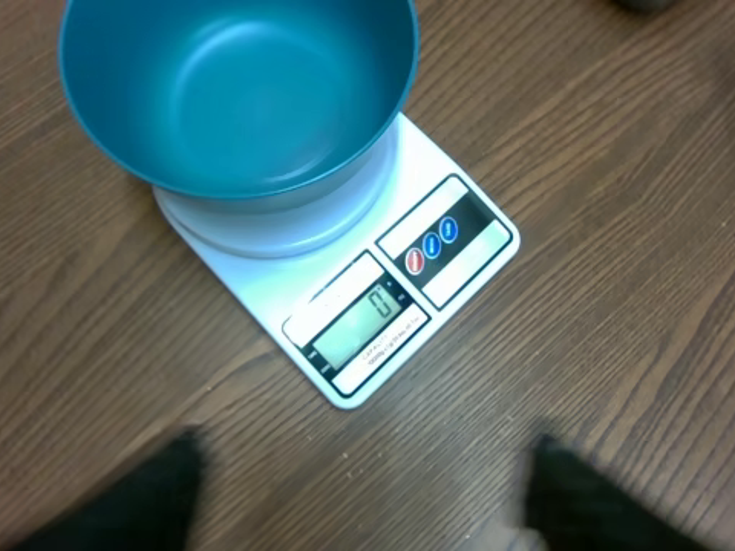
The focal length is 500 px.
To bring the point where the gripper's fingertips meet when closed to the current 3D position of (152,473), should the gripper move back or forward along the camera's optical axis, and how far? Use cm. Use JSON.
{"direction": "back", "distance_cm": 2.2}

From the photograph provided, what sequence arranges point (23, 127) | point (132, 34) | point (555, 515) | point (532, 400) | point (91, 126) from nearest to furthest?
point (555, 515) < point (91, 126) < point (132, 34) < point (532, 400) < point (23, 127)

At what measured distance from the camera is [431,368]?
294 mm

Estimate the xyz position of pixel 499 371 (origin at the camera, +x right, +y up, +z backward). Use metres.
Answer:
(0.079, -0.057, -0.295)

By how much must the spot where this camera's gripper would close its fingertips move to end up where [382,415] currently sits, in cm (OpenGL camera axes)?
(0.8, -4.7, -19.1)

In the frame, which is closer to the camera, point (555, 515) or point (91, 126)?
point (555, 515)

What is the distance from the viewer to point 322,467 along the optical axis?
278mm

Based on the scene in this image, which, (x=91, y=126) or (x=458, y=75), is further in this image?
(x=458, y=75)

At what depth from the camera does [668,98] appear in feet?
1.137

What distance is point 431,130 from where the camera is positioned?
335mm

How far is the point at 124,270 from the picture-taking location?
12.02 inches

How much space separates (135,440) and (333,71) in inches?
9.51

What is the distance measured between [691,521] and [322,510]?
0.208 metres

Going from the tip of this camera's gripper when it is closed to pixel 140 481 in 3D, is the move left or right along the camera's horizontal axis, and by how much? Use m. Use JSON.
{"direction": "left", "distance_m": 0.032}

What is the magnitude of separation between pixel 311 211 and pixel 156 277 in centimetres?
10.8

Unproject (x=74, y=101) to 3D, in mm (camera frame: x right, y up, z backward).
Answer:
(-129, 76, -219)

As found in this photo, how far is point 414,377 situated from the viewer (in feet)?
0.959

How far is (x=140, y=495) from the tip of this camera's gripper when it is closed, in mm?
42

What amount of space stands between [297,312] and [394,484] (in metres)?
0.110

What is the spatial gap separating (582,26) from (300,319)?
0.296m

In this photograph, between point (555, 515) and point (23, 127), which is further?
point (23, 127)

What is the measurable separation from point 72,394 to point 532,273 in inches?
11.11

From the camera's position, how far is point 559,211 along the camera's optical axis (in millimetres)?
322

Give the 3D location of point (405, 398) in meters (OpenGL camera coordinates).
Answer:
(0.022, -0.072, -0.289)

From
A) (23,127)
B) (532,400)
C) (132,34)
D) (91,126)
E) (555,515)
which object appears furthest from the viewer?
(23,127)

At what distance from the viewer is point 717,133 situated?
34.0 centimetres

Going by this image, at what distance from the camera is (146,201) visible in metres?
0.317
